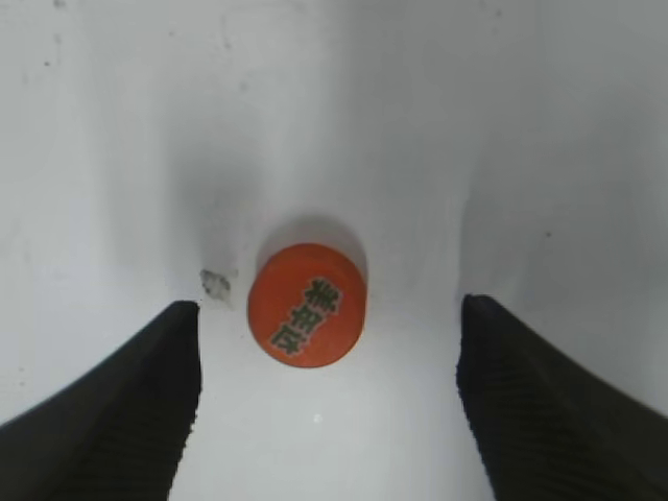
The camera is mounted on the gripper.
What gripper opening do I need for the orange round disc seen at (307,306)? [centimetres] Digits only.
2.8

